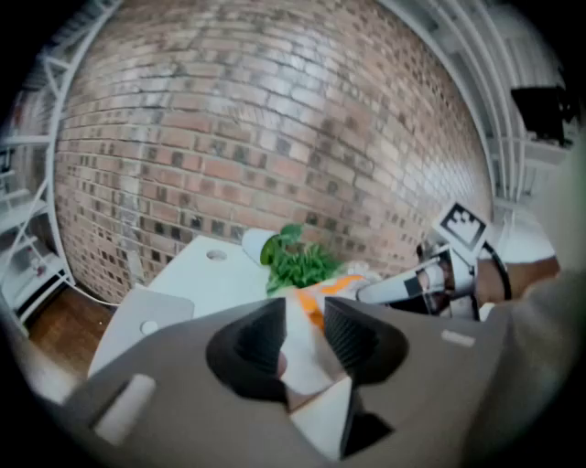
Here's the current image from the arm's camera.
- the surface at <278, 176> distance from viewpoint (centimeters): 40.9
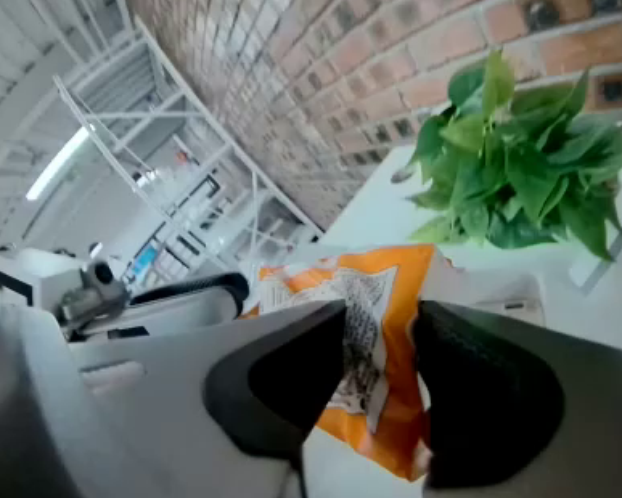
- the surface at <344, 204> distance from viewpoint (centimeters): 107.0
